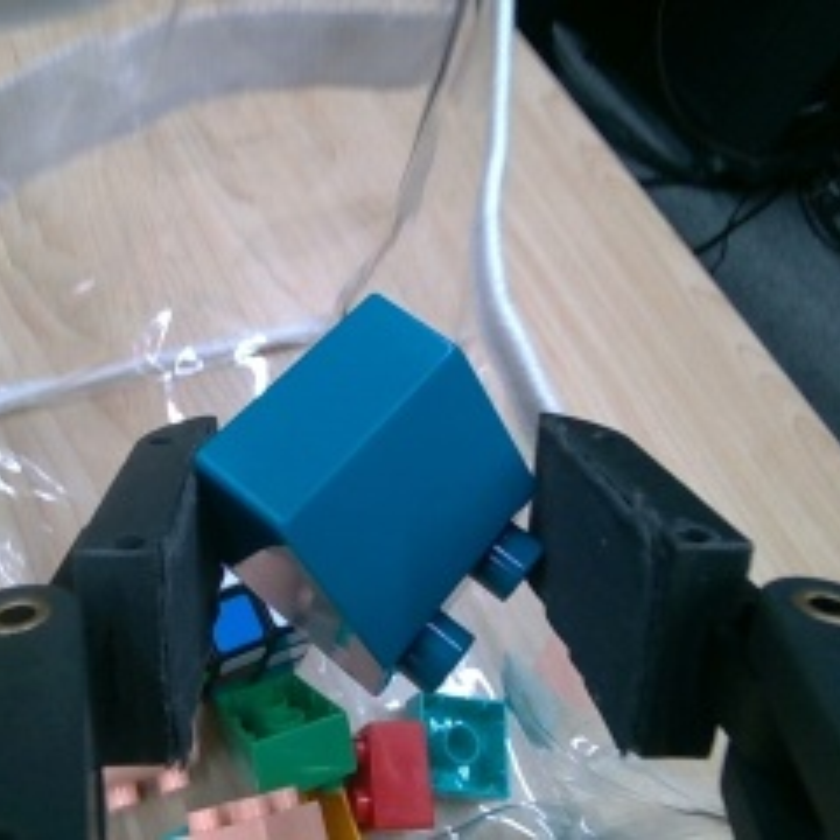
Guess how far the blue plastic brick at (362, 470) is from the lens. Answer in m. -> Approx. 0.082 m
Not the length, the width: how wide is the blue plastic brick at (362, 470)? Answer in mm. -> Approx. 35 mm
